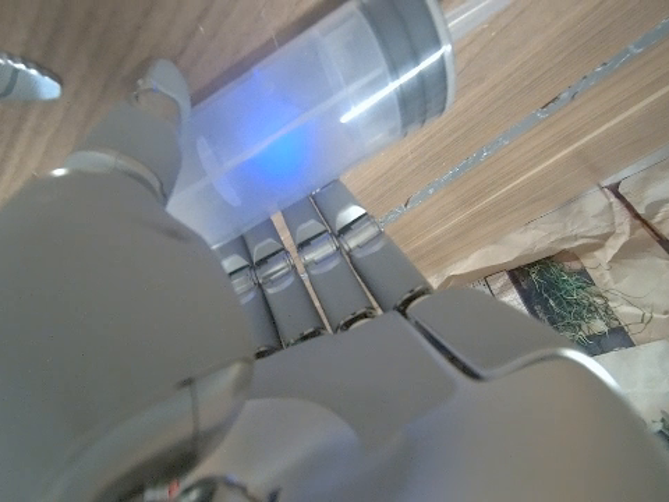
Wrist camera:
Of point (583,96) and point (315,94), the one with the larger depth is point (583,96).
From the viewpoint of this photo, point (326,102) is 0.102m away.
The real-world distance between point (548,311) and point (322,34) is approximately 0.453m.
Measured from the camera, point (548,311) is 0.431m away.
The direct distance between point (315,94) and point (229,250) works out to 0.060m.
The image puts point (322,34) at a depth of 0.098m.
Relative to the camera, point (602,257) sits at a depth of 0.419m.
